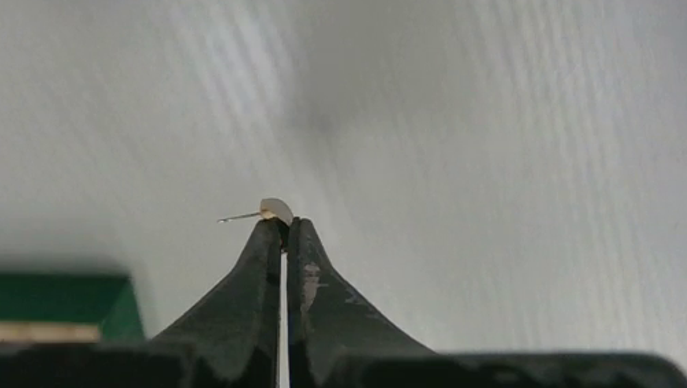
In this image, the depth of the surface at column 551, row 165 is roughly 17 centimetres.
A straight line from the surface at column 114, row 32 to the surface at column 339, row 176 would be 8 centimetres long.
The z-distance from the camera to the surface at column 80, row 25 is 16 centimetres.
